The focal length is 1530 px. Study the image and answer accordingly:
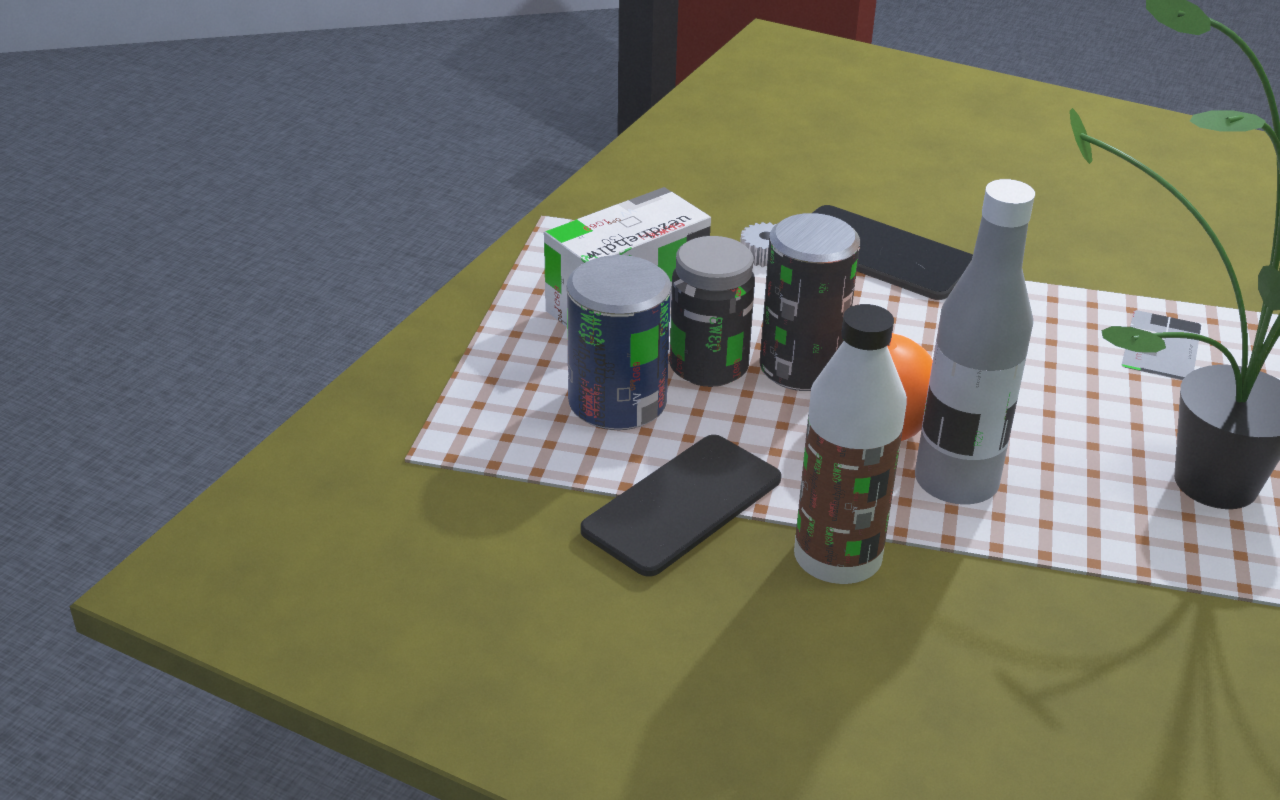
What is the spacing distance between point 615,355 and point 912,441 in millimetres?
229

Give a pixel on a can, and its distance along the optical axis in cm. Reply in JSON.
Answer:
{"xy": [618, 341], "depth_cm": 107.2}

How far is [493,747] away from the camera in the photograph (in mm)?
890

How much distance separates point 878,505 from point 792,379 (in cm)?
21.1

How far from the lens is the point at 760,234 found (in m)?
1.318

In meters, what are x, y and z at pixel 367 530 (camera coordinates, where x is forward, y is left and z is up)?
(1.037, 0.185, -0.088)

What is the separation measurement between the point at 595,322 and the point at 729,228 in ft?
1.089

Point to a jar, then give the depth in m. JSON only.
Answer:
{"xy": [711, 311], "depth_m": 1.121}

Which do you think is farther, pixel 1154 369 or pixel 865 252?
pixel 865 252

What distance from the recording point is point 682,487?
1062 mm

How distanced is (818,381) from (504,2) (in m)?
2.819

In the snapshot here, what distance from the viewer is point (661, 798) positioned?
86.3 centimetres

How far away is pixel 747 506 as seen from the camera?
3.460 ft

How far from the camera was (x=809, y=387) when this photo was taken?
116.0cm

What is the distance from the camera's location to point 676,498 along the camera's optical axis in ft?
3.452

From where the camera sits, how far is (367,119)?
3.160 meters

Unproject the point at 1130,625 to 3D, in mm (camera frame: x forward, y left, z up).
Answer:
(978, -313, -144)

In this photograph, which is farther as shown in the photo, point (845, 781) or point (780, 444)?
point (780, 444)

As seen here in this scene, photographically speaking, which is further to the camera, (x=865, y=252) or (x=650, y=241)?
(x=865, y=252)
